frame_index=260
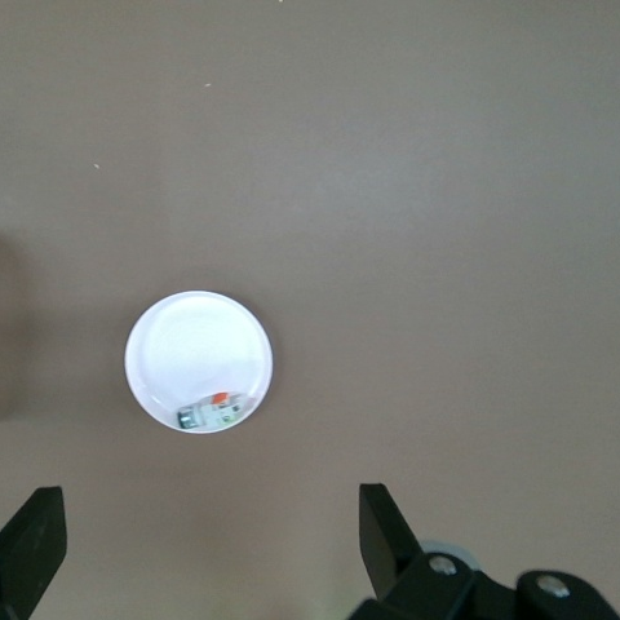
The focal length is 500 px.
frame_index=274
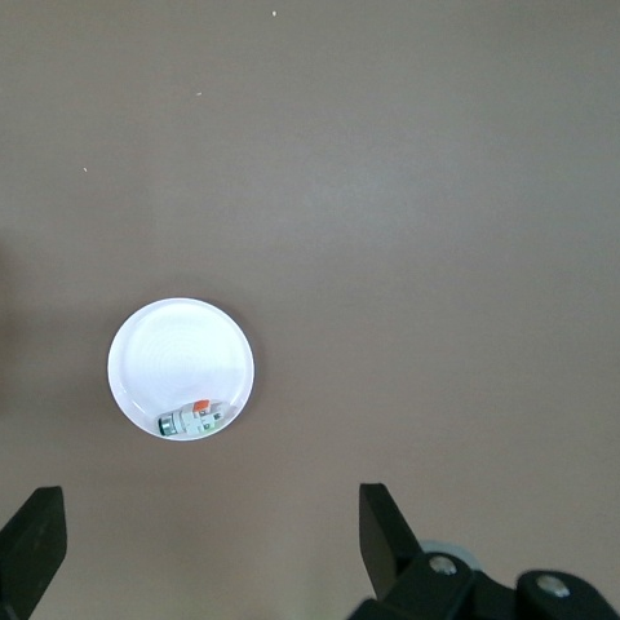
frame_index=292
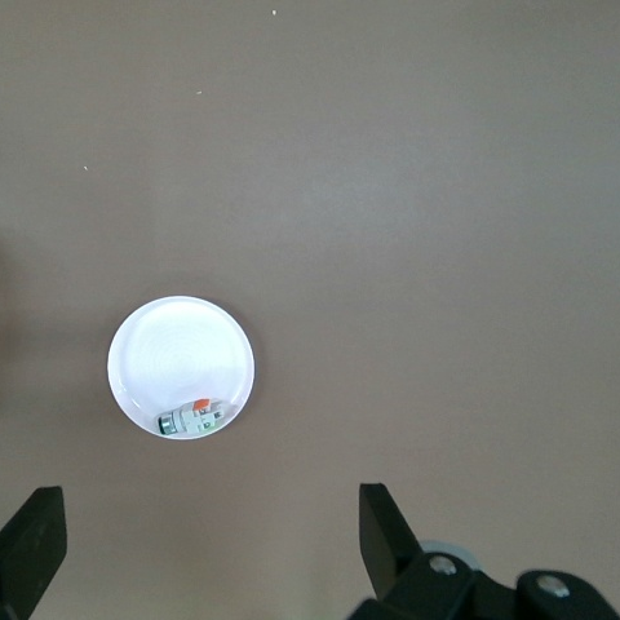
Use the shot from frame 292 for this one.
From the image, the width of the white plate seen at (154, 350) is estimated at 0.186 m.
